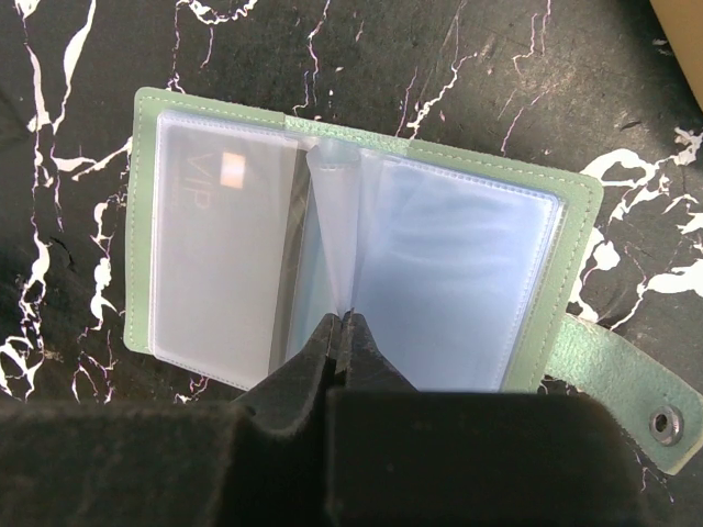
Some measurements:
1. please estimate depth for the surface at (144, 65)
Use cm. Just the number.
17.5
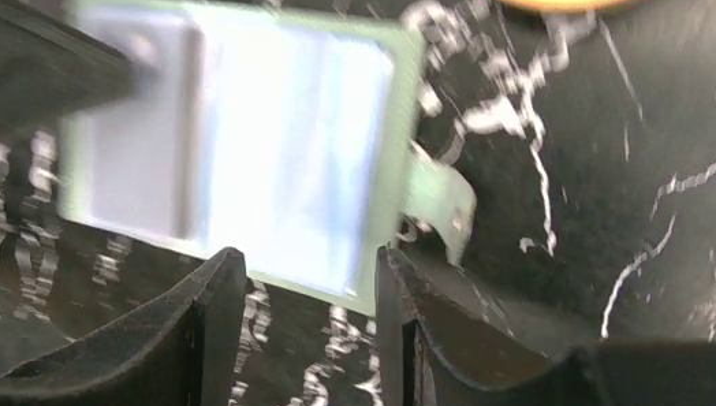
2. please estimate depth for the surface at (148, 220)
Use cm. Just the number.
24.8
